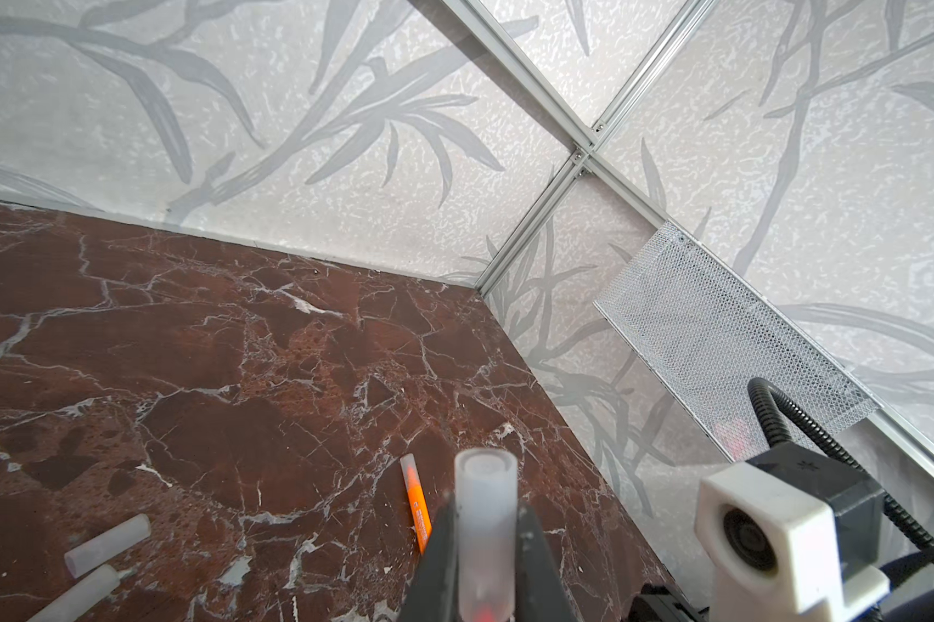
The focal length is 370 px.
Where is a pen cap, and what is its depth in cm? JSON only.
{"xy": [485, 469], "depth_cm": 8.3}
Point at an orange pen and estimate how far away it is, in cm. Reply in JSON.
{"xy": [415, 494], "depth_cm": 38.8}
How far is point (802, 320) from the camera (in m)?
0.573
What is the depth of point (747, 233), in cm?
62.1
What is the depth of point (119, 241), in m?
0.385
